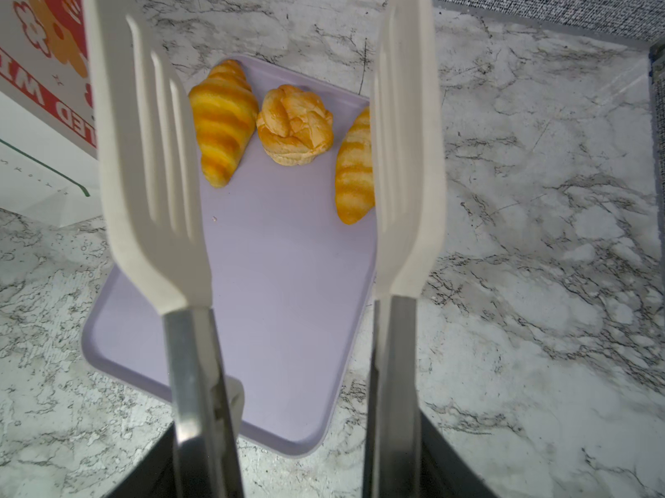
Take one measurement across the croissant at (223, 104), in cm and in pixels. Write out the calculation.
True span ≈ 11.8 cm
Opposite edges: (217, 65), (235, 169)
Span in pixels = √((235 − 217)² + (169 − 65)²) = 106 px
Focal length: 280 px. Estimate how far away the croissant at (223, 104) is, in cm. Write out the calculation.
Depth = focal length × true span ÷ span in pixels = 280 × 11.8 ÷ 106 = 31.2 cm
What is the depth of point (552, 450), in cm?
28.1
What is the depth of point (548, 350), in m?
0.30
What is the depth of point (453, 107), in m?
0.36
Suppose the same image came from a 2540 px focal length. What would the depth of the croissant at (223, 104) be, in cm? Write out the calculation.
Depth = focal length × true span ÷ span in pixels = 2540 × 11.8 ÷ 106 = 282.8 cm
